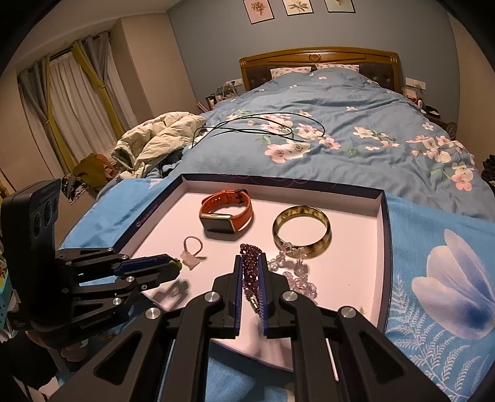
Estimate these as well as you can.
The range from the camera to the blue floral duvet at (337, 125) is 67cm.
